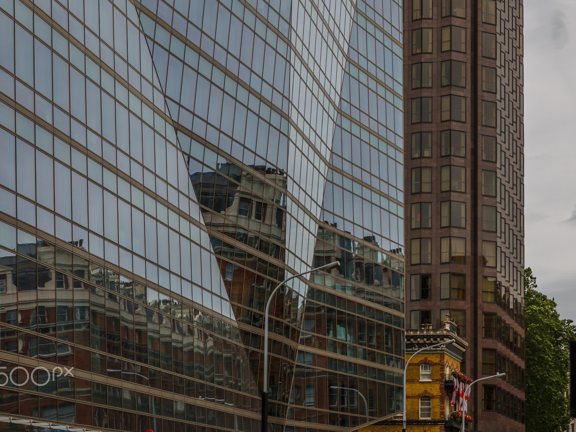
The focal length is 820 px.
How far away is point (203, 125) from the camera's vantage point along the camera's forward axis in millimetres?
39292

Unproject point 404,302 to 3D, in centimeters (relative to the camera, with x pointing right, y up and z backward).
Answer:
(905, -674, -6378)

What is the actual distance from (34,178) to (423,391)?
2150 inches

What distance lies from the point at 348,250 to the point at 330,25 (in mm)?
15230

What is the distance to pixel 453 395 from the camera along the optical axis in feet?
249

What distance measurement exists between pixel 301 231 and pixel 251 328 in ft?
27.7

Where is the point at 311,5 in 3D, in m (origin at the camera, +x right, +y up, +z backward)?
(1.46, 13.07, -50.95)

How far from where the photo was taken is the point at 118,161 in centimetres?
3260

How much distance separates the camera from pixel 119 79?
33.1 m

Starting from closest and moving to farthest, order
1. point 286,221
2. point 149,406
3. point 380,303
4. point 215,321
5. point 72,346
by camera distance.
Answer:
point 72,346 < point 149,406 < point 215,321 < point 286,221 < point 380,303

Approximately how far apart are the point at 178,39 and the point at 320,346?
76.7 feet

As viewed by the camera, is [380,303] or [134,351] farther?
[380,303]

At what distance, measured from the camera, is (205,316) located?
38.9 metres

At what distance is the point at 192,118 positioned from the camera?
126 ft

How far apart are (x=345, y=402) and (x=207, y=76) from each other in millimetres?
25490

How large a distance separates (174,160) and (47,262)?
11437mm

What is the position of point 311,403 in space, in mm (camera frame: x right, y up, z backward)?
(1431, -11565, -50824)

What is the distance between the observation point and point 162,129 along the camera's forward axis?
1439 inches

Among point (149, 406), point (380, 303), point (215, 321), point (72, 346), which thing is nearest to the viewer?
point (72, 346)

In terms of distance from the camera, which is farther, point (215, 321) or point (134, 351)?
point (215, 321)

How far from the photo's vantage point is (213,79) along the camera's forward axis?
4034cm

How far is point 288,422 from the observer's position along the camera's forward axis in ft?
158

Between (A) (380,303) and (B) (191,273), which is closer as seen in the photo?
(B) (191,273)
